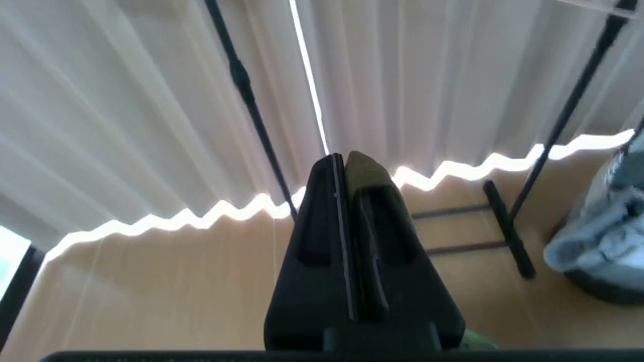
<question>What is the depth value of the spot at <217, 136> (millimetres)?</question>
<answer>1120</answer>
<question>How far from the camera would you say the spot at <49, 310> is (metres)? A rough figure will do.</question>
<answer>1.37</answer>
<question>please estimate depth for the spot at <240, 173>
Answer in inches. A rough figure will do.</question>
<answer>51</answer>
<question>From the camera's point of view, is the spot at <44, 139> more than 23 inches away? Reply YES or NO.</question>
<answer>YES</answer>
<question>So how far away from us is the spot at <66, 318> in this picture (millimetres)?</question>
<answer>1338</answer>
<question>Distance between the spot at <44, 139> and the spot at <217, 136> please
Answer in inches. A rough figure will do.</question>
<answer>21</answer>
